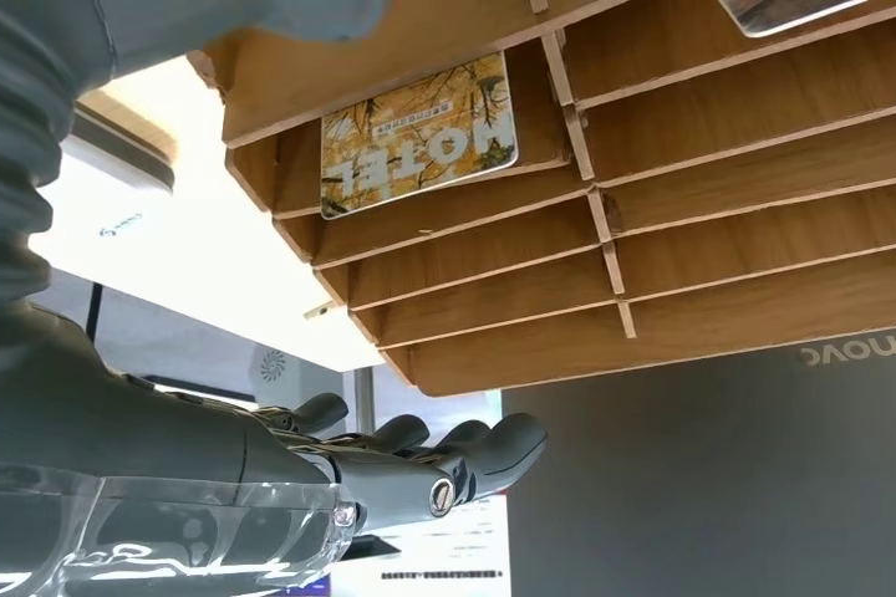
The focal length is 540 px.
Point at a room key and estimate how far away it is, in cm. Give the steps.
Pixel: (421, 133)
Endpoints: (320, 165), (511, 107)
Size in the image = √((511 − 320)² + (165 − 107)²) = 200 px
Physical size ≈ 5.5 cm
Depth = focal length × physical size ÷ size in the image = 540 × 5.5 ÷ 200 = 14.8 cm
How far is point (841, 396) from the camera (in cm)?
20.7
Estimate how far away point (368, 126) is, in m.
0.15
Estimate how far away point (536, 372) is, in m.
0.23
